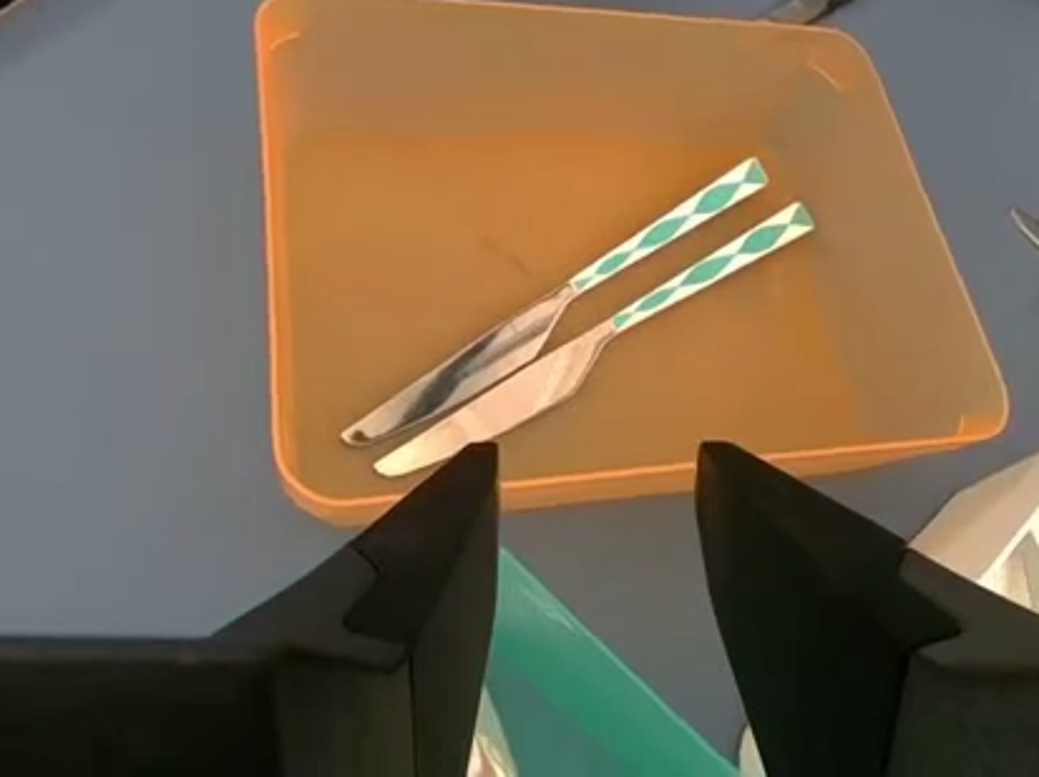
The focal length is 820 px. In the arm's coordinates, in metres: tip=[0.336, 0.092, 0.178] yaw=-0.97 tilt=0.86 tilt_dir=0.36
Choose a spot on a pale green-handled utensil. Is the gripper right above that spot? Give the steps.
Pale green-handled utensil: pixel (544, 385)
Where the gripper would land: (407, 643)
Error right in the image ≈ 0.046 m
Error up in the image ≈ 0.093 m
Image right, in the arm's axes = (cos(yaw), sin(yaw)) = (cos(-0.97), sin(-0.97)) = (0.565, -0.825)
Image up, in the arm's axes = (-sin(yaw), cos(yaw)) = (0.825, 0.565)
Move = error right · image right + error up · image up = 0.046 · (0.565, -0.825) + 0.093 · (0.825, 0.565) = (0.103, 0.015) m
New position = tip + move = (0.336, 0.092) + (0.103, 0.015) = (0.439, 0.107) m
Distance to move = √(0.103² + 0.015²) = 0.104 m
Lined up (within 0.02 m)? 0.104 ≥ 0.02, so no
